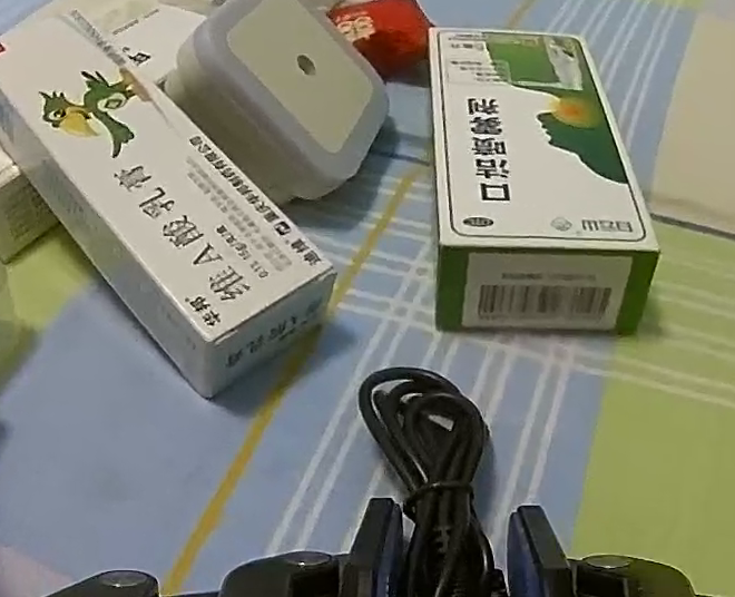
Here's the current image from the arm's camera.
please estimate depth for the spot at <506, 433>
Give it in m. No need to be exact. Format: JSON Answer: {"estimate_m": 0.19}
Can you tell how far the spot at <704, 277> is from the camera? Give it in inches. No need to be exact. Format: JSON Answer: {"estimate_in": 9}
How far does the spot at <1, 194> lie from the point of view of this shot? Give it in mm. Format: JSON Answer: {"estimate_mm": 228}
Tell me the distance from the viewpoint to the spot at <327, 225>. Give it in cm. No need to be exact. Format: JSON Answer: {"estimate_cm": 25}
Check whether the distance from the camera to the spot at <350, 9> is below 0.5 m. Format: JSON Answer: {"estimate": true}
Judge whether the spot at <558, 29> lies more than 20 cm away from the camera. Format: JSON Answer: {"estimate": true}
